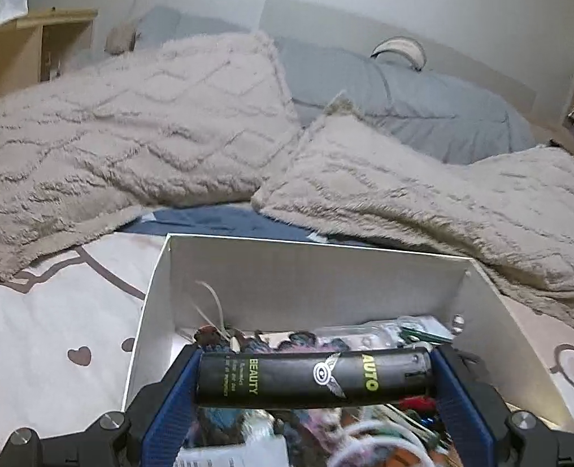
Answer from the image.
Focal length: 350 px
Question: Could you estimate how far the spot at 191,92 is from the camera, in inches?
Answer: 22.4 inches

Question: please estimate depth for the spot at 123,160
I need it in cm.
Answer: 45.2 centimeters

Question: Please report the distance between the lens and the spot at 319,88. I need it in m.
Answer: 0.771 meters

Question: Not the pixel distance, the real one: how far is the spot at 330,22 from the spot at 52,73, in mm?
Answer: 930 millimeters

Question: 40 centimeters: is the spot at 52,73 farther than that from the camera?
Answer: yep

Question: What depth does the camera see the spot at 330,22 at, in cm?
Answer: 97.6 centimeters

